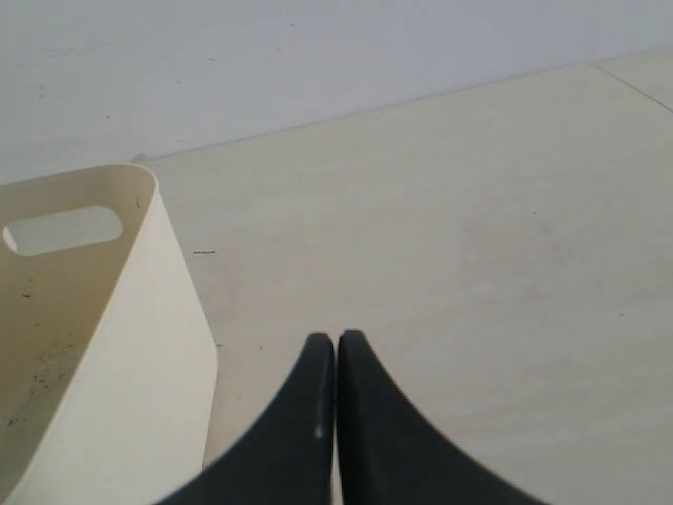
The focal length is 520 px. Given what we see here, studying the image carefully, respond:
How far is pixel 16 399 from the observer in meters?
0.36

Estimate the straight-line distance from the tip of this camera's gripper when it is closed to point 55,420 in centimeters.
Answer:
9.7

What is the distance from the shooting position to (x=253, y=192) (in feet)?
1.86

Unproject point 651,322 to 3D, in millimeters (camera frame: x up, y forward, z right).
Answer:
(-59, 332, 201)

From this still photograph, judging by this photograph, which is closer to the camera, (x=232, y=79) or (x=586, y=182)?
(x=586, y=182)

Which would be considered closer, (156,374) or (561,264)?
(156,374)

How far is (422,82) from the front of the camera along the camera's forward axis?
0.69 m

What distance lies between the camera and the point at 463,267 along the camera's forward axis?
1.336 feet

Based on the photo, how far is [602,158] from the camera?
1.644ft

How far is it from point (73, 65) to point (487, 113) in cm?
50.4

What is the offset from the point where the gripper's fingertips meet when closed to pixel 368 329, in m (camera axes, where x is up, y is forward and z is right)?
(-0.039, 0.249, 0.025)

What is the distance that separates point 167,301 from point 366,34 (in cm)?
48.3

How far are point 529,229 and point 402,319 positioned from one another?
0.14 meters

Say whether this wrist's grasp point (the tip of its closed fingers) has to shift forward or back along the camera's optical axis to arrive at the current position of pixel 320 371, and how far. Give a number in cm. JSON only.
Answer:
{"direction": "back", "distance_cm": 2.4}

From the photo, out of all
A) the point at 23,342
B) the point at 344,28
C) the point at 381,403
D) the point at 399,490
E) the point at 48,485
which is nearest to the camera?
the point at 399,490

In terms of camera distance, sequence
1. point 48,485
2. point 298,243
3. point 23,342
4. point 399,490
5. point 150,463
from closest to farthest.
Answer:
point 399,490 → point 48,485 → point 150,463 → point 23,342 → point 298,243

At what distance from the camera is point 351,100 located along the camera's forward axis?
69.3 cm

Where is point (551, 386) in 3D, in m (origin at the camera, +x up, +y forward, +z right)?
(-0.092, 0.307, 0.128)

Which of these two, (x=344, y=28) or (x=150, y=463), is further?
(x=344, y=28)

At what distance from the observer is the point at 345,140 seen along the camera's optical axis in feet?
2.10

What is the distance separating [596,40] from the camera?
0.69 m

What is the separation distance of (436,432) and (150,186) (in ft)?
0.83

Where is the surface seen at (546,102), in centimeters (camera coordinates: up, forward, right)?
(15.2, 62.5, 25.3)

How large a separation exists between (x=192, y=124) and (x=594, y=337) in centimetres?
54.4

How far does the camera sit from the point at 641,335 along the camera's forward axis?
32.5 cm

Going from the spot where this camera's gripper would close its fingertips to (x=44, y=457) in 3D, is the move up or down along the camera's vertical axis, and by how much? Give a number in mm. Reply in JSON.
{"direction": "down", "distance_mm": 34}

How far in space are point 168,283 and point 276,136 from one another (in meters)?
0.44
